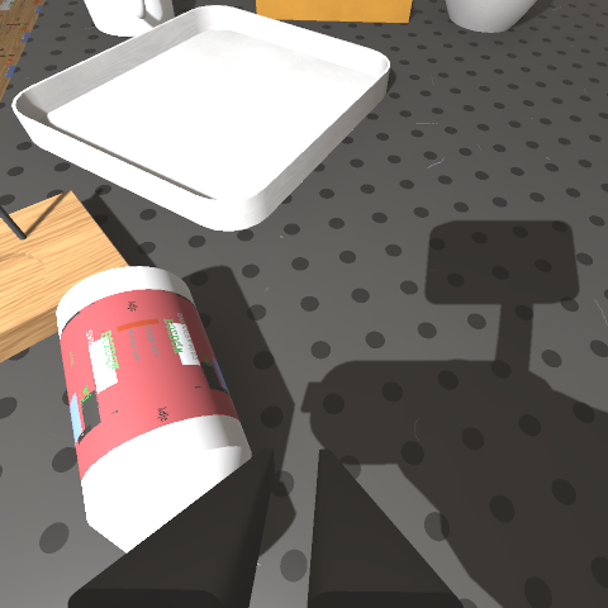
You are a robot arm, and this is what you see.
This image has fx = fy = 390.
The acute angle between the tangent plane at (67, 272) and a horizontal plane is 0°.
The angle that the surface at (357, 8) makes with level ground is 90°.
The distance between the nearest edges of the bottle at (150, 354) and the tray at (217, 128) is 75 millimetres.
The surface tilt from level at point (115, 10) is 87°.
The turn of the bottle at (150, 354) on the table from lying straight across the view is 65°.
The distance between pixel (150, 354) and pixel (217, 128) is 260 millimetres.
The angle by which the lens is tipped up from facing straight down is 34°.
